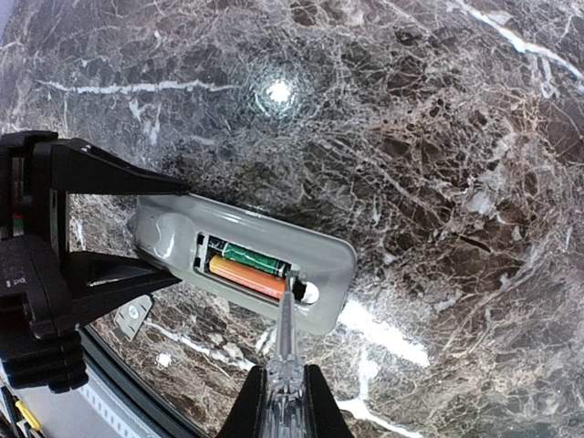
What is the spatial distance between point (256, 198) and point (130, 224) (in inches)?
4.15

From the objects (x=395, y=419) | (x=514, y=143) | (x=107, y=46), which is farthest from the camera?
(x=107, y=46)

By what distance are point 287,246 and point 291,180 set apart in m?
0.036

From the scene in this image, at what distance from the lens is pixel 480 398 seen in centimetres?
13.1

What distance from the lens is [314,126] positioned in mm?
151

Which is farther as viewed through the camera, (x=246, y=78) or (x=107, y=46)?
(x=107, y=46)

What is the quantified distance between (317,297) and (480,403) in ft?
0.385

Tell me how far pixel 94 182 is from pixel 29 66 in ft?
1.032

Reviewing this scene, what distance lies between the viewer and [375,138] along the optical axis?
0.461ft

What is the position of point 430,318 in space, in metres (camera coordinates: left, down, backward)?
(-0.073, 0.049, -0.140)

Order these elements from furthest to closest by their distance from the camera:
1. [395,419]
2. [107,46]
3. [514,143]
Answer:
[107,46], [395,419], [514,143]

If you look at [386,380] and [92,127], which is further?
[92,127]

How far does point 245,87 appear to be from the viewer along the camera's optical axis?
0.531 feet

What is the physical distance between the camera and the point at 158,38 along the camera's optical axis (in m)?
0.182

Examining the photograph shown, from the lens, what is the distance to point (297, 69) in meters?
0.150

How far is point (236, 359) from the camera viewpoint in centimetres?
18.6

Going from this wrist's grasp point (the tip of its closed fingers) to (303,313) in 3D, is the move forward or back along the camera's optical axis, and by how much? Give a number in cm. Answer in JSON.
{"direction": "forward", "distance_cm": 5.2}

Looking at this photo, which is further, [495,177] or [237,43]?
[237,43]

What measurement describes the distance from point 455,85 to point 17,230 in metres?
0.212

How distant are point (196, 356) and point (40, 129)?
28.0 centimetres

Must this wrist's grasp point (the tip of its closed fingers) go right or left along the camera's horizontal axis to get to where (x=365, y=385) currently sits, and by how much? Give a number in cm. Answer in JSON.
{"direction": "right", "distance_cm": 4.6}

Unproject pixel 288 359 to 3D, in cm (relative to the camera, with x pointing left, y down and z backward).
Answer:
(-0.2, 4.5, -9.5)

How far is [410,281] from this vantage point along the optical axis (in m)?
0.142

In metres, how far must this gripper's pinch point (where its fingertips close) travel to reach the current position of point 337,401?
0.095

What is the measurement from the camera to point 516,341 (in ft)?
0.401

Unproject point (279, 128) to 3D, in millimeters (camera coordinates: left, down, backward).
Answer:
(2, -47, -157)

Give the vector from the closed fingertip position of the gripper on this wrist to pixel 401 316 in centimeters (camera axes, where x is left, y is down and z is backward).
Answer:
(-5.9, -0.3, -5.1)
